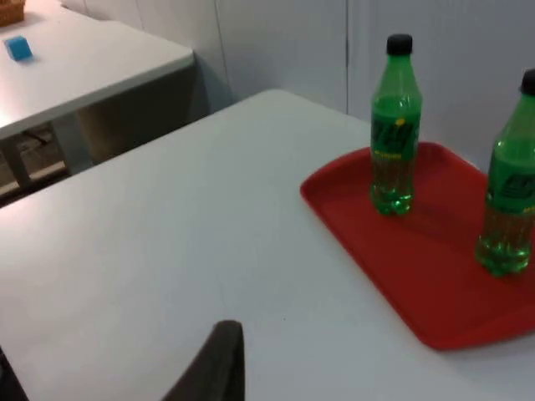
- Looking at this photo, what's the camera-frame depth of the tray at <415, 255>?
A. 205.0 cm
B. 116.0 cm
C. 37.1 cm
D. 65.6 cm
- D. 65.6 cm
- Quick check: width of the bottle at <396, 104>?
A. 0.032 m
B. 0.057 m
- B. 0.057 m
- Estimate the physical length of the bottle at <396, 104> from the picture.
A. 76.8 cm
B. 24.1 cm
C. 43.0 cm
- B. 24.1 cm
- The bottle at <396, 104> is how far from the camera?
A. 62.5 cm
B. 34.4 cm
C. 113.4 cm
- A. 62.5 cm
